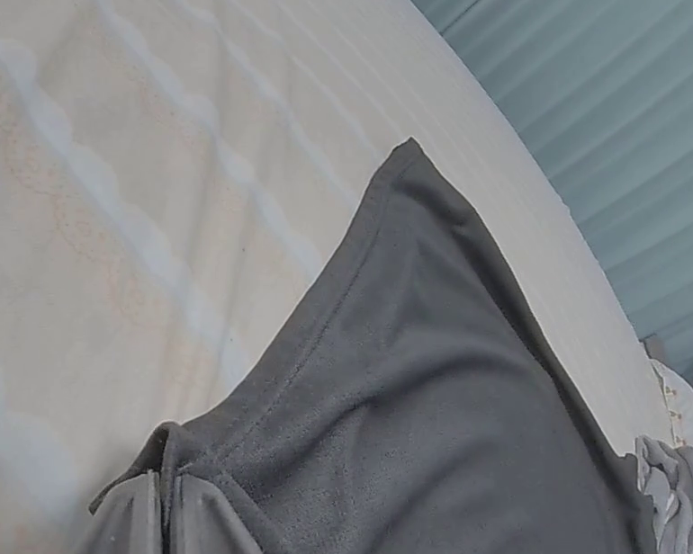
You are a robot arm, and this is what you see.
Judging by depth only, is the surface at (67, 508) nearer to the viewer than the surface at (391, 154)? Yep.
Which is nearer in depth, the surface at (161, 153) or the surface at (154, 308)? The surface at (154, 308).
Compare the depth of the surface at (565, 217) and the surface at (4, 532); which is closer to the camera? The surface at (4, 532).
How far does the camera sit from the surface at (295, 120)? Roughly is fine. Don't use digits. Twenty-eight centimetres.
